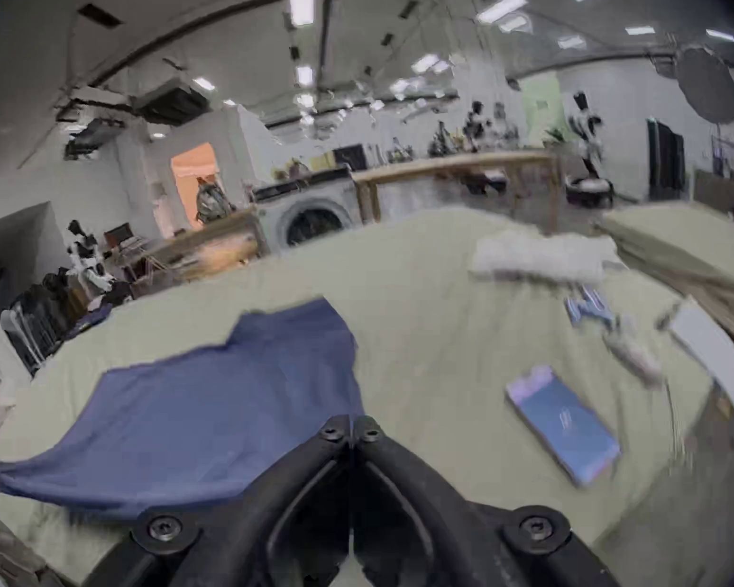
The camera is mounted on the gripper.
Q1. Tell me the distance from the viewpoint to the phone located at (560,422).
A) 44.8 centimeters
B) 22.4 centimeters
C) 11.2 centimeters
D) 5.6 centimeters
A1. B) 22.4 centimeters

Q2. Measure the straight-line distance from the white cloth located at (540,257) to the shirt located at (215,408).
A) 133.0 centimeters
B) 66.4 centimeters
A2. B) 66.4 centimeters

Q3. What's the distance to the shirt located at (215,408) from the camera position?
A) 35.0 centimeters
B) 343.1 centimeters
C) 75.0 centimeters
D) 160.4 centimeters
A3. A) 35.0 centimeters

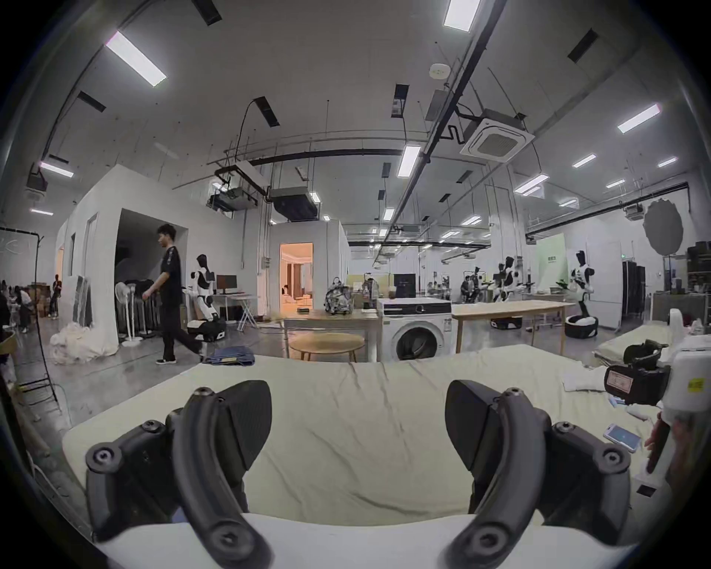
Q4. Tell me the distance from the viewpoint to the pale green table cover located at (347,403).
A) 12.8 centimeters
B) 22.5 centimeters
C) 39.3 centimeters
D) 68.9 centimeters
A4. D) 68.9 centimeters

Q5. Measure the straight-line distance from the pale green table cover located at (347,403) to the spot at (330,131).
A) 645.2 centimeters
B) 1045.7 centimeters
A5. A) 645.2 centimeters

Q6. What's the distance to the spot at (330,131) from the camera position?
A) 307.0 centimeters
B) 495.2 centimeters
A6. B) 495.2 centimeters

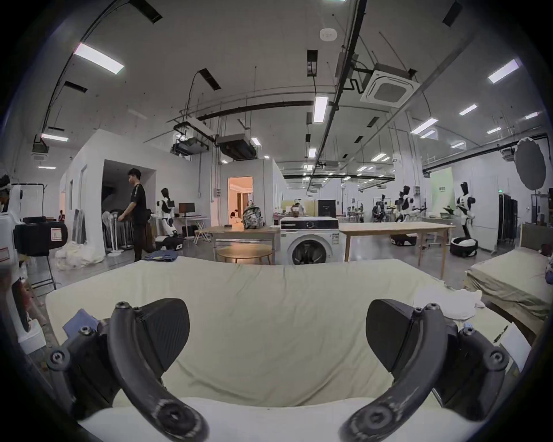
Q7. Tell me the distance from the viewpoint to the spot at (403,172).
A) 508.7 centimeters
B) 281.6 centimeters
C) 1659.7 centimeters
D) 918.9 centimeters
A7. A) 508.7 centimeters

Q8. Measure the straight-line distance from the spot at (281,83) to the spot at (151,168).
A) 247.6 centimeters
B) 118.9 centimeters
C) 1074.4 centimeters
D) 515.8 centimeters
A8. D) 515.8 centimeters

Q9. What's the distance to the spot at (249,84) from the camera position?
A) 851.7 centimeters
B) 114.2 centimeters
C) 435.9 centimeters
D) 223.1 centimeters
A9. C) 435.9 centimeters

